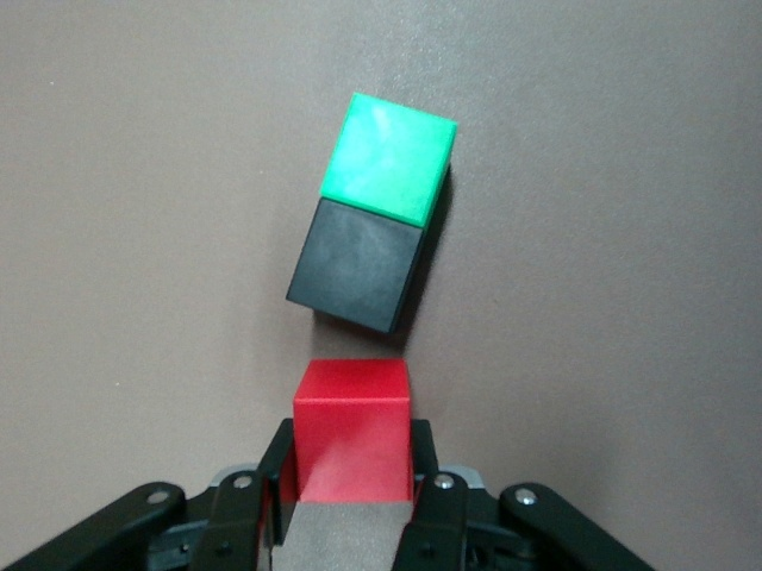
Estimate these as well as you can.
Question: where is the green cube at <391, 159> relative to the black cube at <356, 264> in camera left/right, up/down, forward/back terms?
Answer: right by 1.1cm; up by 3.5cm; back by 0.0cm

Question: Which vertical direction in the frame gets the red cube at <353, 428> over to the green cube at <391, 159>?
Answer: up

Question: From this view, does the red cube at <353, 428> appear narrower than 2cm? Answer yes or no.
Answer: no

